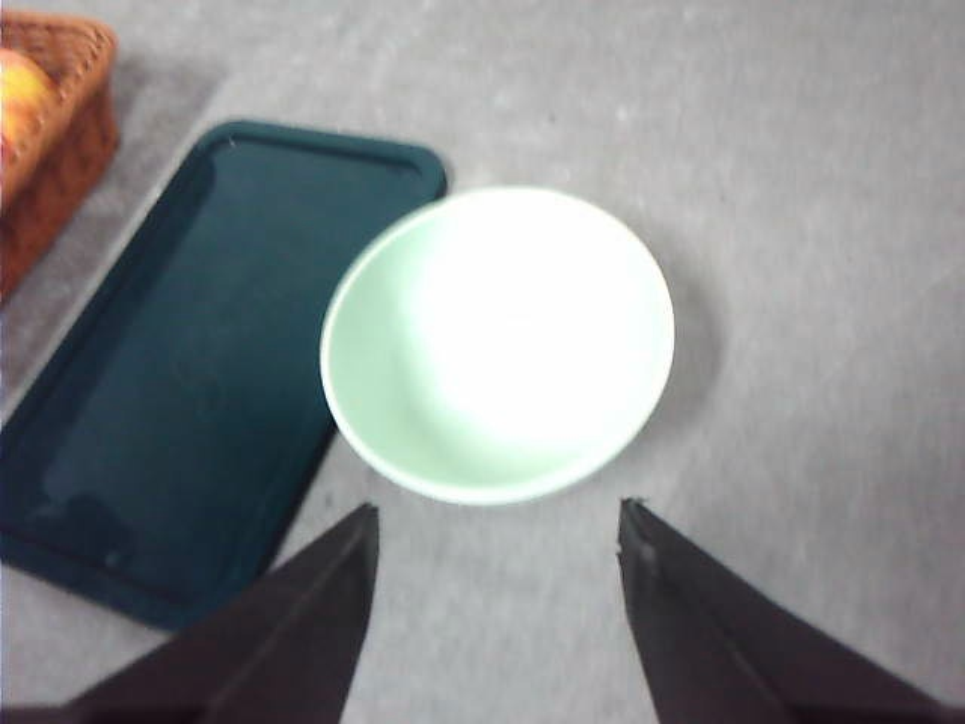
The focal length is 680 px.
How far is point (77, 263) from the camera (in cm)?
38.7
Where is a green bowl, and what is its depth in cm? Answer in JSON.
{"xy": [498, 332], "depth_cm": 32.7}
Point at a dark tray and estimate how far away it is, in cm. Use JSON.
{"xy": [162, 445], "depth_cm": 32.1}
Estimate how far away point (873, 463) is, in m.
0.269
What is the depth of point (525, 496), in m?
0.247
